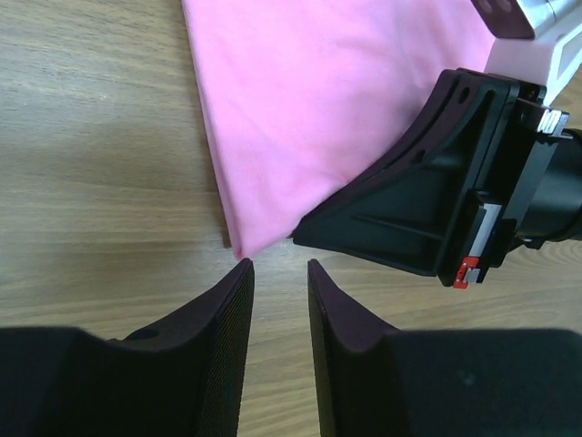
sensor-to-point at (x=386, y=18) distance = 0.206 m
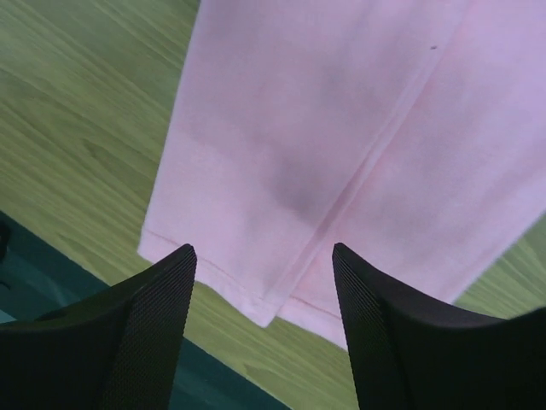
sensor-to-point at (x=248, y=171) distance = 0.203 m
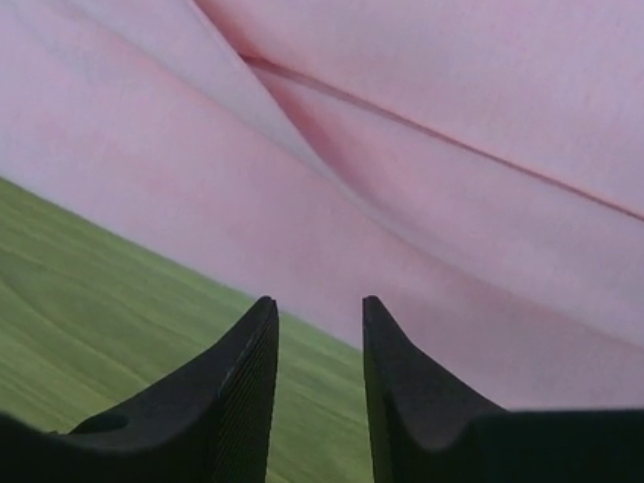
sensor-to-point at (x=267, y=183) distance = 0.208 m
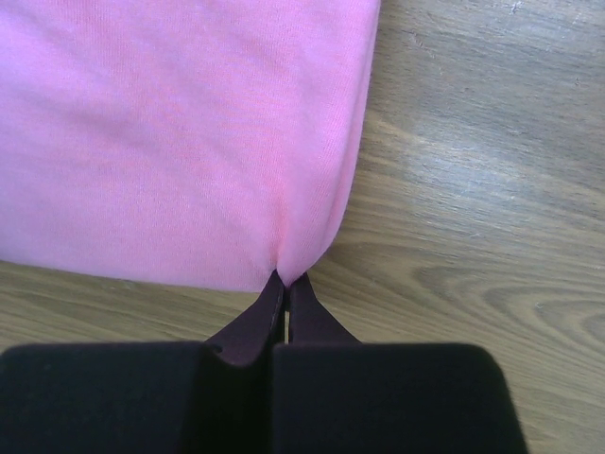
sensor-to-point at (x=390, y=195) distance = 0.130 m
